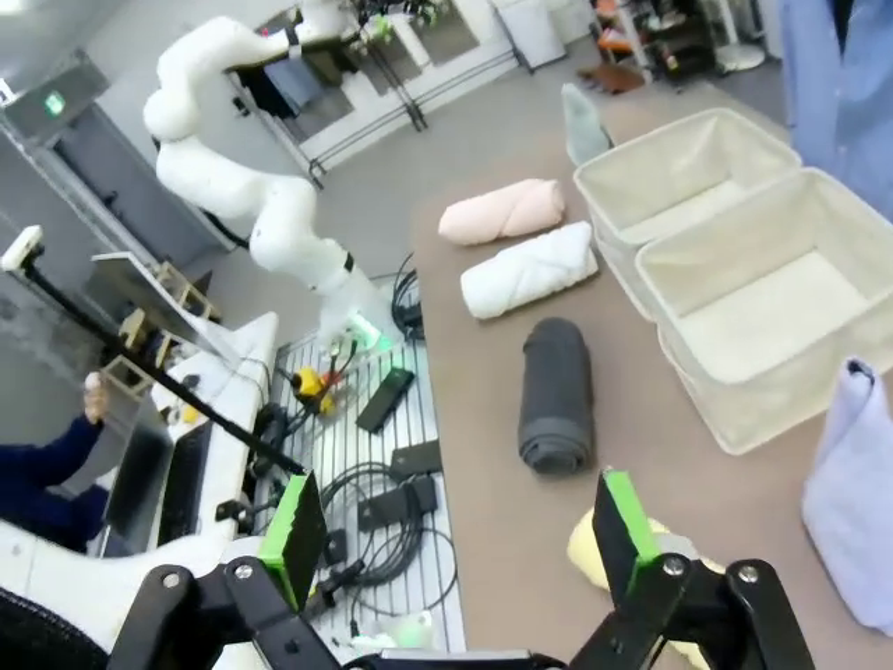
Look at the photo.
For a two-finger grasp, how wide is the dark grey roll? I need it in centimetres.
8.6 cm.
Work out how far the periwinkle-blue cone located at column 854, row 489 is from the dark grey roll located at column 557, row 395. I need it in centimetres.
33.6 cm.
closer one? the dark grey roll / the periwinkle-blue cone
The periwinkle-blue cone.
